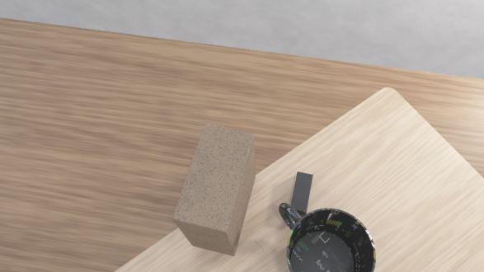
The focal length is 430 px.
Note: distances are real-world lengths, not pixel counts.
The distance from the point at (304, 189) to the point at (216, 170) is 6.3 inches.
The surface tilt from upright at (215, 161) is 90°.
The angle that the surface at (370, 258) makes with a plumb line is 5°.
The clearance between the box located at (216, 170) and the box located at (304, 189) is 2.1 inches.
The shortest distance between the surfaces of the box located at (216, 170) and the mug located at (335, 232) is 1.6 inches.
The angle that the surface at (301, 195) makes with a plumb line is 90°.
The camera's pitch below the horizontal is 65°.
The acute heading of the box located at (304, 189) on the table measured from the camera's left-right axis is 76°.
